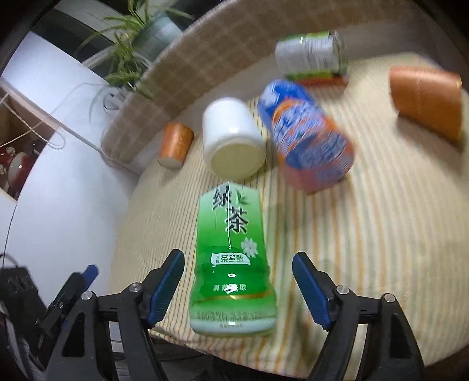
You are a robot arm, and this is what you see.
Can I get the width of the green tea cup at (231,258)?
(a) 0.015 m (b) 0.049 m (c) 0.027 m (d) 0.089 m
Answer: b
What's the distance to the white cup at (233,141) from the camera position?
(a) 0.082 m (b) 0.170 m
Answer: b
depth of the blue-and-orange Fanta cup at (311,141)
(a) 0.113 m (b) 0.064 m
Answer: a
